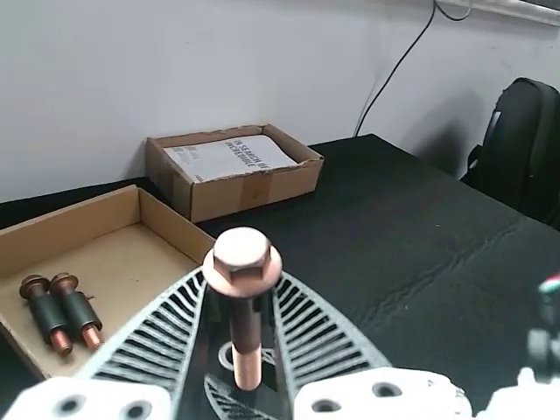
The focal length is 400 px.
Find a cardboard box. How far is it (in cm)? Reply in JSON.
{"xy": [206, 200], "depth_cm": 42.7}
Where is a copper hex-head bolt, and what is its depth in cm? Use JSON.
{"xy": [49, 319], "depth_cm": 27.7}
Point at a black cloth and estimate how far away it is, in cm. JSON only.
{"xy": [434, 267], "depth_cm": 49.0}
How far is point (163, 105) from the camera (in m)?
0.464
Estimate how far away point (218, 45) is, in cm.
46.8
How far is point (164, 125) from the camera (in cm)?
48.1
